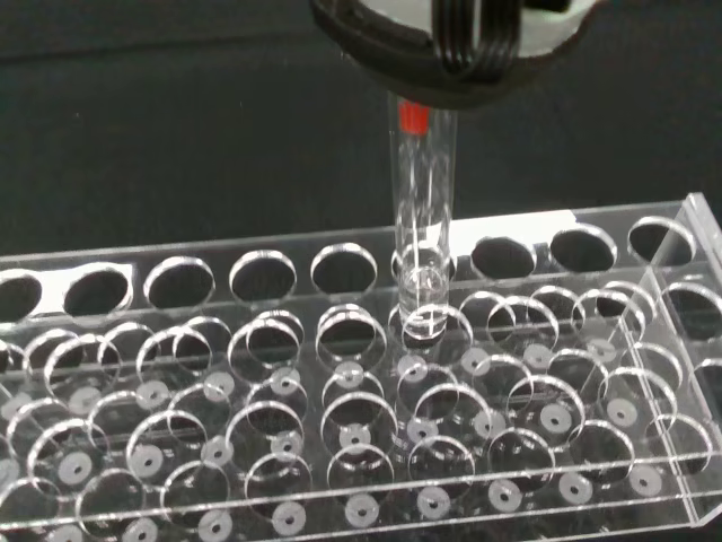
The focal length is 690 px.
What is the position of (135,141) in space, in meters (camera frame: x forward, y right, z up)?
(0.334, -0.110, 0.063)

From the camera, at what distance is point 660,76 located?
361mm

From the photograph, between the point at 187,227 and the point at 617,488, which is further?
the point at 187,227

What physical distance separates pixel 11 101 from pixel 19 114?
0.041 feet

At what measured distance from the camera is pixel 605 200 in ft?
1.022

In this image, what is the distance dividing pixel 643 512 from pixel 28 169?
0.293 metres

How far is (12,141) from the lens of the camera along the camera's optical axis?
33.4cm

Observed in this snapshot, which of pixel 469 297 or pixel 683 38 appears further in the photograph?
pixel 683 38

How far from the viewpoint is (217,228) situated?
302mm

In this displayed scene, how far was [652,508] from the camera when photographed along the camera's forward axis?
9.06 inches

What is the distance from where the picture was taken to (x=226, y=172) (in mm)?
322

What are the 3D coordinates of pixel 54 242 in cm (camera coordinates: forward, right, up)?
(29.9, -13.3, 1.3)

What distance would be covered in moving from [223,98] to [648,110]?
0.698 feet

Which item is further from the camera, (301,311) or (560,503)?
(560,503)

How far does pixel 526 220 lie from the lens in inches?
8.33

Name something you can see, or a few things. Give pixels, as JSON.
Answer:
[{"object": "clear test tube", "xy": [423, 215]}, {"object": "clear plastic rack", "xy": [339, 395]}]

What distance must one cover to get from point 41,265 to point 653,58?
319 millimetres

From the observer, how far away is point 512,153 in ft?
1.079
